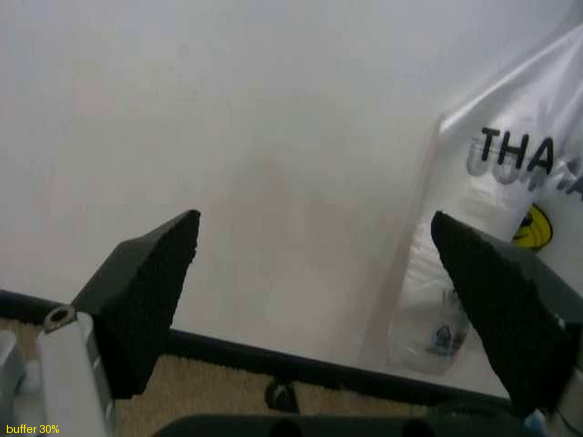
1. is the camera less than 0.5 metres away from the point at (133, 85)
Yes.
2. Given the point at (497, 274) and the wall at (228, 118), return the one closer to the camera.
point at (497, 274)
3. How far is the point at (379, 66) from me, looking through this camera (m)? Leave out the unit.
0.350
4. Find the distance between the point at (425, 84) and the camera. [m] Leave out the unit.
0.356
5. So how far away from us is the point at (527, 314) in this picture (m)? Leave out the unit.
0.081
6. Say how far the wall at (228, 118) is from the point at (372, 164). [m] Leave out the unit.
0.196
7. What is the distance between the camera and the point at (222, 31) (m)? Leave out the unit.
0.340
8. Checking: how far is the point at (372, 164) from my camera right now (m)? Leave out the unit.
0.399
